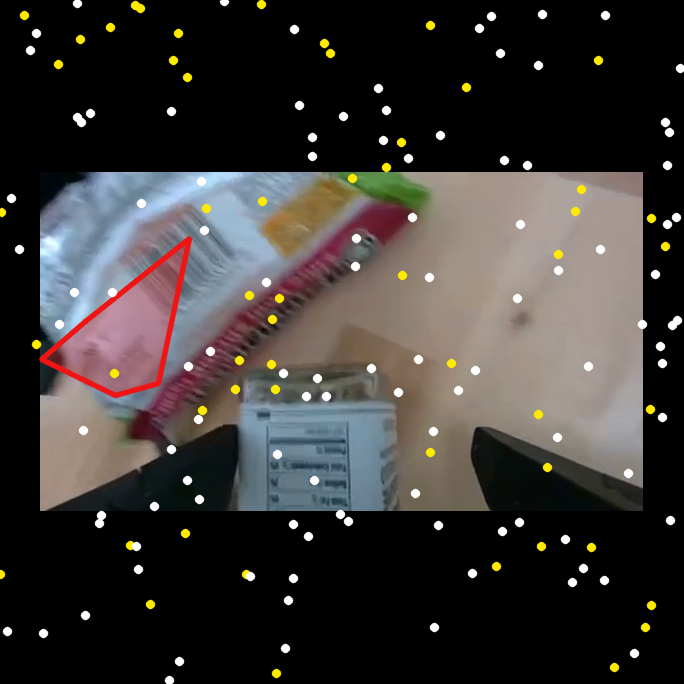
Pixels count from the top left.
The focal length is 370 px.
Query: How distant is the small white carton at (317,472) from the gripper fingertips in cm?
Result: 2.0 cm
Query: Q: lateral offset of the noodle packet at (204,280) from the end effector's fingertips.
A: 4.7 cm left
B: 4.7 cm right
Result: A: 4.7 cm left
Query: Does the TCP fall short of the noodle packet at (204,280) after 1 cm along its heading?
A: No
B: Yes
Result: B: Yes
